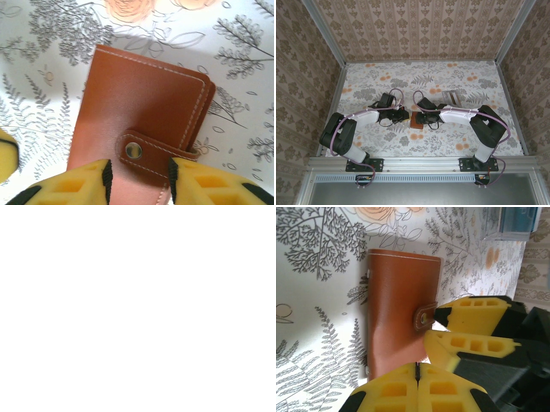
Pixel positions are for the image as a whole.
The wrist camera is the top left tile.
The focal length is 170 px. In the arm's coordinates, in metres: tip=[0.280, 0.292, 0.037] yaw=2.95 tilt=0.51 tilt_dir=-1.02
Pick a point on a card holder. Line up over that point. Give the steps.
Card holder: at (141, 111)
Where the gripper would land: (142, 163)
Offset right in the image ≈ 0.000 m
Offset up in the image ≈ 0.031 m
Image right, in the arm's axes = (cos(yaw), sin(yaw)) = (cos(2.95), sin(2.95)) = (-0.982, 0.190)
Image up, in the arm's axes = (-sin(yaw), cos(yaw)) = (-0.190, -0.982)
Move = offset right * image right + offset up * image up = 0.000 * (-0.982, 0.190) + 0.031 * (-0.190, -0.982) = (-0.006, -0.030) m
Target = tip + move = (0.280, 0.292) + (-0.006, -0.030) = (0.274, 0.262) m
Length of the move = sqrt((-0.006)^2 + (-0.030)^2) = 0.031 m
Lined up before the move (within 0.02 m)? 0.031 >= 0.02, so no
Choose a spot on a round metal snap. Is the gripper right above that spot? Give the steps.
Round metal snap: at (133, 150)
Where the gripper would land: (142, 163)
Offset right in the image ≈ -0.004 m
Offset up in the image ≈ 0.007 m
Image right, in the arm's axes = (cos(yaw), sin(yaw)) = (cos(2.95), sin(2.95)) = (-0.982, 0.190)
Image up, in the arm's axes = (-sin(yaw), cos(yaw)) = (-0.190, -0.982)
Move = offset right * image right + offset up * image up = -0.004 * (-0.982, 0.190) + 0.007 * (-0.190, -0.982) = (0.003, -0.008) m
Target = tip + move = (0.280, 0.292) + (0.003, -0.008) = (0.283, 0.284) m
Length of the move = sqrt(0.003^2 + (-0.008)^2) = 0.009 m
Lined up (within 0.02 m)? 0.009 < 0.02, so yes
